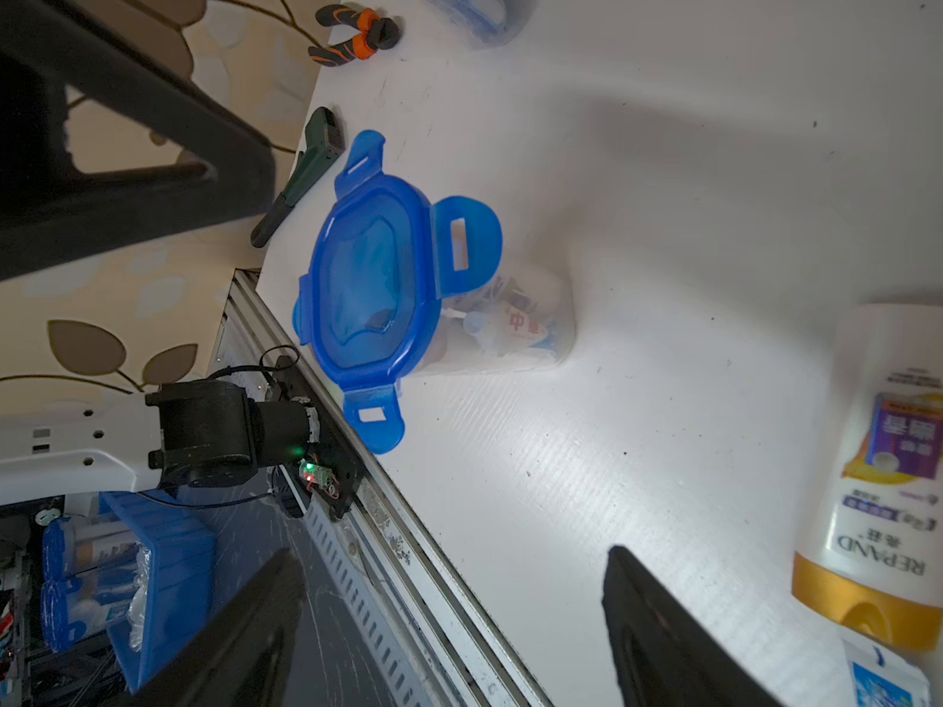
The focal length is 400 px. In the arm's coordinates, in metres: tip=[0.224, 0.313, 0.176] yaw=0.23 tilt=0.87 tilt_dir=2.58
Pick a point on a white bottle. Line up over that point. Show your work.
White bottle: pixel (873, 563)
Spot straight below the gripper: (640, 470)
Error right in the picture ≈ 0.086 m
Error up in the picture ≈ -0.019 m
Picture right, in the arm's axes = (cos(yaw), sin(yaw)) = (cos(0.23), sin(0.23)) = (0.974, 0.228)
Picture up, in the arm's axes = (-sin(yaw), cos(yaw)) = (-0.228, 0.974)
Move = error right × picture right + error up × picture up = 0.086 × (0.974, 0.228) + (-0.019) × (-0.228, 0.974) = (0.088, 0.001) m
Goal = tip + move = (0.224, 0.313) + (0.088, 0.001) = (0.312, 0.314) m
Length of the move = √(0.088² + 0.001²) = 0.088 m
Lined up before the move (within 0.02 m)? 0.088 ≥ 0.02, so no
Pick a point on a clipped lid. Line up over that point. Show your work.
Clipped lid: pixel (390, 261)
Spot straight below the gripper: (640, 470)
Error right in the picture ≈ -0.051 m
Error up in the picture ≈ 0.088 m
Picture right, in the arm's axes = (cos(yaw), sin(yaw)) = (cos(0.23), sin(0.23)) = (0.974, 0.228)
Picture up, in the arm's axes = (-sin(yaw), cos(yaw)) = (-0.228, 0.974)
Move = error right × picture right + error up × picture up = -0.051 × (0.974, 0.228) + 0.088 × (-0.228, 0.974) = (-0.070, 0.074) m
Goal = tip + move = (0.224, 0.313) + (-0.070, 0.074) = (0.154, 0.387) m
Length of the move = √((-0.070)² + 0.074²) = 0.102 m
Lined up before the move (within 0.02 m)? 0.102 ≥ 0.02, so no
